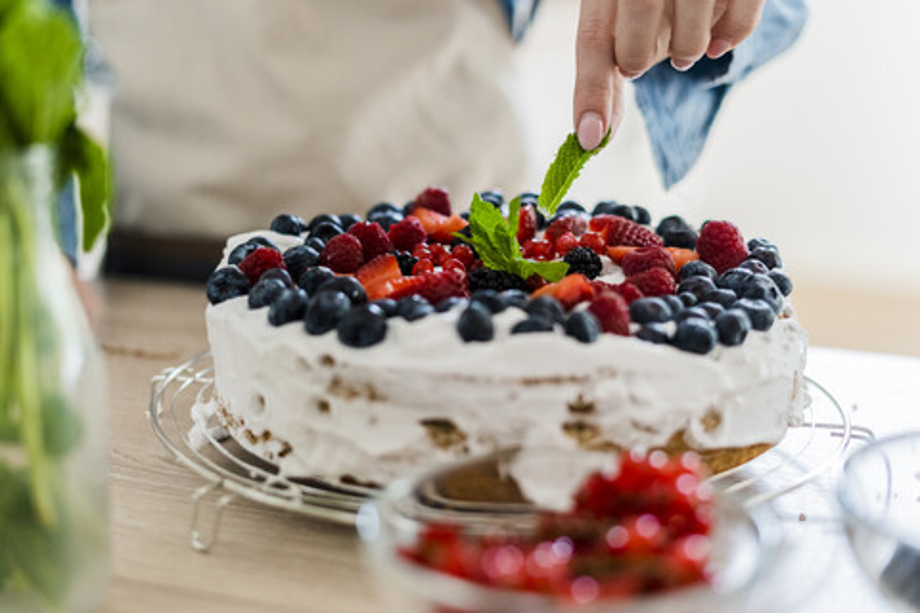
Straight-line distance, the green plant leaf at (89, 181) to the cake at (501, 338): 17.1 cm.
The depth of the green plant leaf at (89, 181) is 58.7 cm.
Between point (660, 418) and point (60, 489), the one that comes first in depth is point (60, 489).
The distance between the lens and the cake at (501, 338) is 65.6 cm.
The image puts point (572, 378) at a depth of 64.6 cm.
